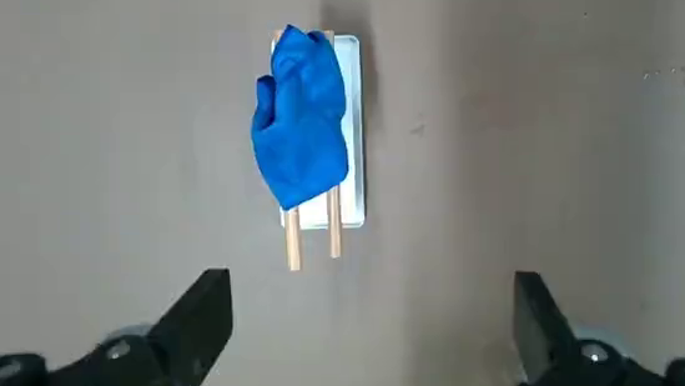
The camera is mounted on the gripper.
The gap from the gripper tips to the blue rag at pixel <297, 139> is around 11.5 inches.
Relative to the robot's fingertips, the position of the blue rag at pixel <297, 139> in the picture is higher.
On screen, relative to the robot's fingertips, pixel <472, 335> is lower.
